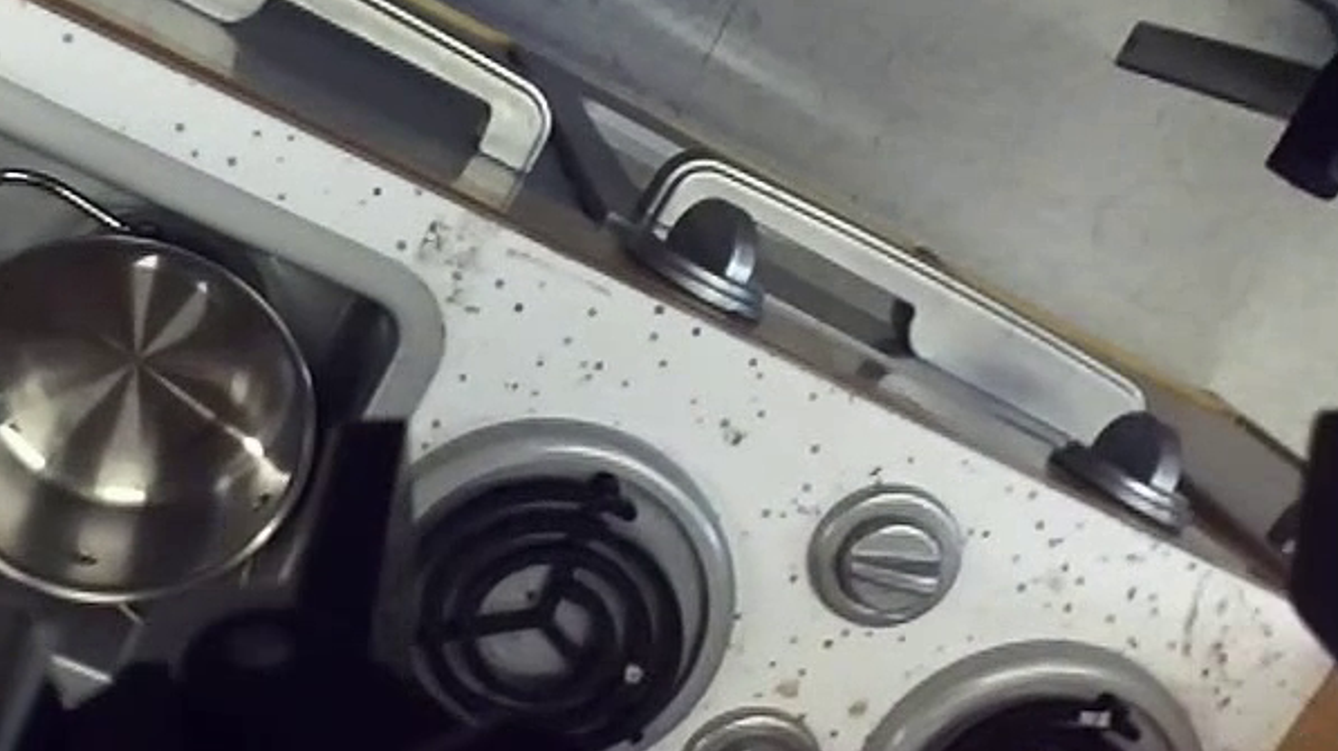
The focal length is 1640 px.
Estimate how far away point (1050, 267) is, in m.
1.250
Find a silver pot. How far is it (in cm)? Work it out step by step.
Pixel: (113, 420)
Edge pixels: (114, 232), (114, 601)
Span in pixels = 601 − 232 = 369 px
Real span ≈ 12.5 cm
Distance = focal length × real span / span in pixels = 1640 × 12.5 / 369 = 55.6 cm
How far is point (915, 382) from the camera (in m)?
0.661
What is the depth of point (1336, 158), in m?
0.448
